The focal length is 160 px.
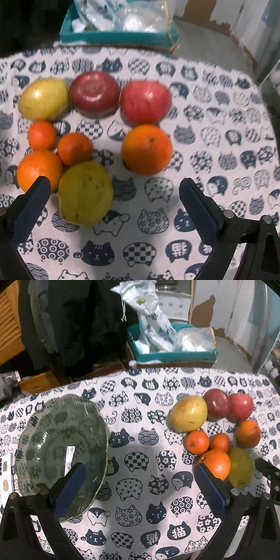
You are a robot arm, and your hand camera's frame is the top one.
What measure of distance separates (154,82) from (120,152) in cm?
10.9

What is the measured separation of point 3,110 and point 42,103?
107mm

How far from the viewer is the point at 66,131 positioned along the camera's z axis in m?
0.228

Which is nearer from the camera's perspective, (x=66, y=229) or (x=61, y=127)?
(x=66, y=229)

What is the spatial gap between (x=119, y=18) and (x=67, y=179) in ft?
1.558

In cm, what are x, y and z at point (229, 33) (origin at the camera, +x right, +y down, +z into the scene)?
(105.1, -112.7, 127.6)

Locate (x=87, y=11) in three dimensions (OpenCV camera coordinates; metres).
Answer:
(-0.144, -0.401, 0.361)

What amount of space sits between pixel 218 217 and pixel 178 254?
149 mm

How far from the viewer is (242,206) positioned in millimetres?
219

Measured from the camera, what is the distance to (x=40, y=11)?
363 millimetres

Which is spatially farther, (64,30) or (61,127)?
(64,30)

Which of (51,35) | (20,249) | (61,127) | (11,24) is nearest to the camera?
(20,249)

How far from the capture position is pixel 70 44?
368 millimetres

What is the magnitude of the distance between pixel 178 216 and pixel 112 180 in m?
0.107

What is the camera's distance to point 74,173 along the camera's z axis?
15.2 centimetres

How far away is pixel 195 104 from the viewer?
0.944 ft

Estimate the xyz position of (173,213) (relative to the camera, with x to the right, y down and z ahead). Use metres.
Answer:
(0.050, 0.101, 0.205)

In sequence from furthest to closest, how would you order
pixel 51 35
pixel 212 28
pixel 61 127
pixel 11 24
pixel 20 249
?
1. pixel 212 28
2. pixel 51 35
3. pixel 11 24
4. pixel 61 127
5. pixel 20 249

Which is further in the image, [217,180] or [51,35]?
[51,35]

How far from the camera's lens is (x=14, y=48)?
0.510m

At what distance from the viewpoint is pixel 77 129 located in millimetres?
233

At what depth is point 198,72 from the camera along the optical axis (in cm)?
30.2

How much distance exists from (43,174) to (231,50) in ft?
5.399
